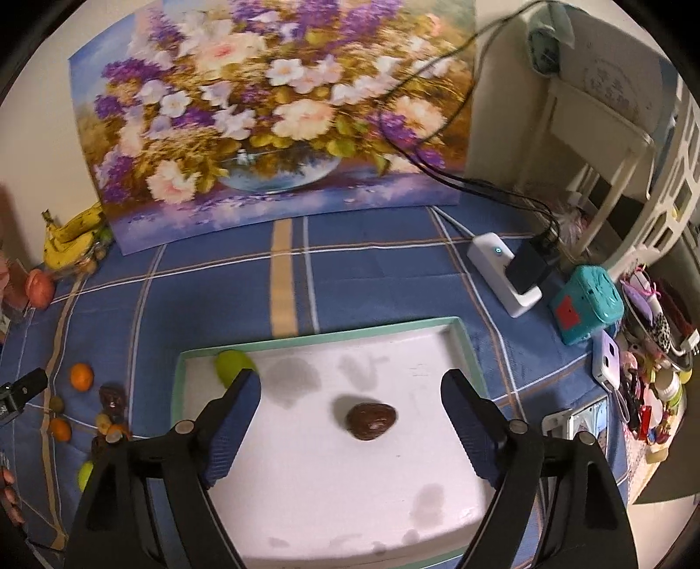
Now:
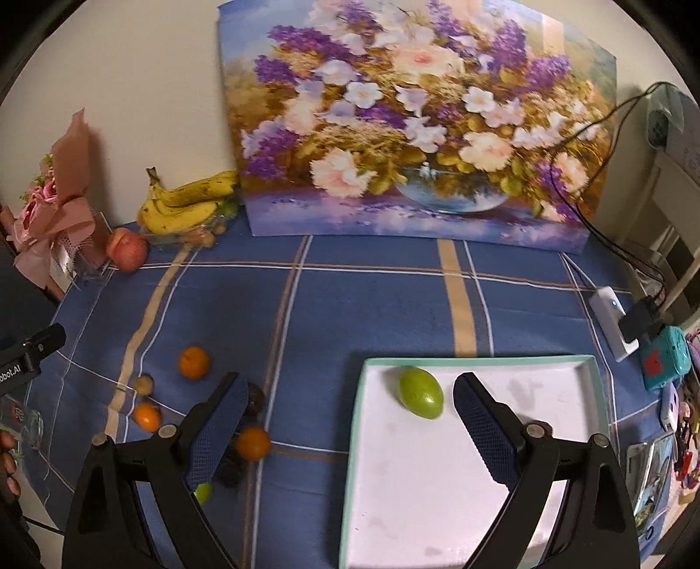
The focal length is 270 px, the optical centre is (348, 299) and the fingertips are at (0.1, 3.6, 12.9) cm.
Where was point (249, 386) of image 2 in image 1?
[116, 391]
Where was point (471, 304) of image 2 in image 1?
[294, 282]
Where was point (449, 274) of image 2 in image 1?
[277, 254]
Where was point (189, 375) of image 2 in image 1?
[79, 388]
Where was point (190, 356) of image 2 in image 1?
[76, 372]
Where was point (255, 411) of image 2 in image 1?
[119, 411]
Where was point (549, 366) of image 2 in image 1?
[397, 336]
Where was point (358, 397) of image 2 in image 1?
[175, 390]
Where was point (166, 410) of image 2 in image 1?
[72, 422]
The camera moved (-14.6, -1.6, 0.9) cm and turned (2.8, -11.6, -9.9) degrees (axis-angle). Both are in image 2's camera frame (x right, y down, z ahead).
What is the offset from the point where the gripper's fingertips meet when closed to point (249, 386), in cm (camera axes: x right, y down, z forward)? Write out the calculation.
Match in image 1: (116, 391)
Lens distortion: too large to triangulate
Estimated depth ≈ 25.2 cm
Right of the camera ≈ -10.1 cm
Down from the camera ≈ 8.9 cm
Offset = (right, down, depth) − fingertips = (-10.1, 8.9, 25.2) − (0.1, 3.6, 12.9) = (-10.2, 5.3, 12.3) cm
Would closing now pinch that exact spot? no
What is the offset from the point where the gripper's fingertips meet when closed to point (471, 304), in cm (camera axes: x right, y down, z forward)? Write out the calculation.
Match in image 1: (294, 282)
Lens distortion: too large to triangulate
Estimated depth ≈ 30.7 cm
Right of the camera ≈ 15.1 cm
Down from the camera ≈ 0.6 cm
Offset = (right, down, depth) − fingertips = (15.1, 0.6, 30.7) − (0.1, 3.6, 12.9) = (15.0, -3.0, 17.8) cm
Would closing now pinch that exact spot? no
